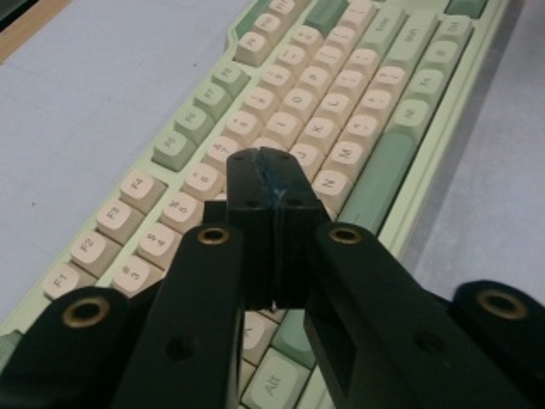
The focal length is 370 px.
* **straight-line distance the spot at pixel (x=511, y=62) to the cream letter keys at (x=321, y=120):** 13 cm
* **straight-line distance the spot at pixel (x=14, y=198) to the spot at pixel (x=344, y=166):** 22 cm
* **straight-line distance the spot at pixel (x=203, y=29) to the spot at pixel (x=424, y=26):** 17 cm
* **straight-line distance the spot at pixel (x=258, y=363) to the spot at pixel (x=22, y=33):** 44 cm
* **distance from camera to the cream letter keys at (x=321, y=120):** 19 cm
